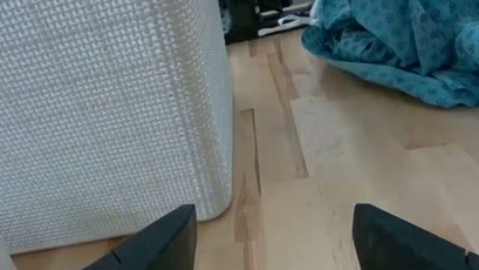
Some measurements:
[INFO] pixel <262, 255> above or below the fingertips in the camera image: below
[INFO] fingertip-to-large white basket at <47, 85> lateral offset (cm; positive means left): 14.0
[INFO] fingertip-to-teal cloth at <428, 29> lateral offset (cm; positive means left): -17.5
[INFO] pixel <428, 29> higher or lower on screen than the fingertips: higher
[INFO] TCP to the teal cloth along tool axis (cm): 30.1
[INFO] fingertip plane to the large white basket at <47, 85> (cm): 15.4
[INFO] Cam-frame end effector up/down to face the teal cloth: up
